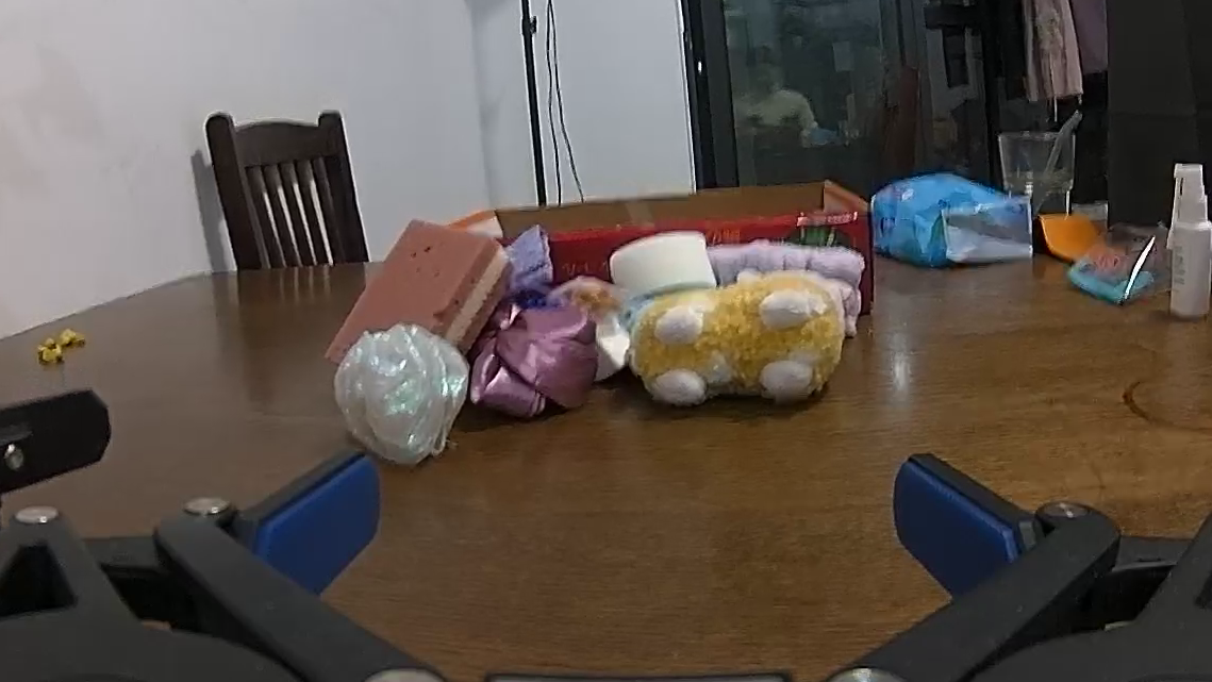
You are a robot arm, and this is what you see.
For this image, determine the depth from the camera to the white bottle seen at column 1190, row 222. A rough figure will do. The z-distance from the camera to the white bottle seen at column 1190, row 222 is 0.41 m.
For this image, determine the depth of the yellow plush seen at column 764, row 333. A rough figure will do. The z-distance from the camera to the yellow plush seen at column 764, row 333 is 0.35 m.
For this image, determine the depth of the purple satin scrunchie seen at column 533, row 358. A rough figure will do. The z-distance from the camera to the purple satin scrunchie seen at column 533, row 358 is 0.38 m.
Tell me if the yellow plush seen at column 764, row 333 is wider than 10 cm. No
